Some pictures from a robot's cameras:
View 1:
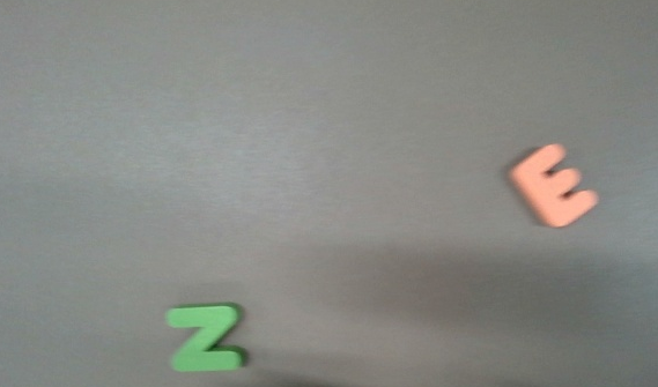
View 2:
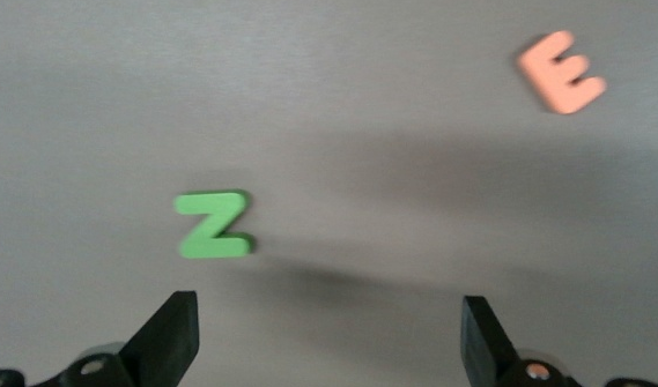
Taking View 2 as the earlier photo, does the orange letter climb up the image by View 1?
No.

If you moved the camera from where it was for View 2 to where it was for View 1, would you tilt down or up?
Up.

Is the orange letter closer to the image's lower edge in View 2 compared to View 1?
No.

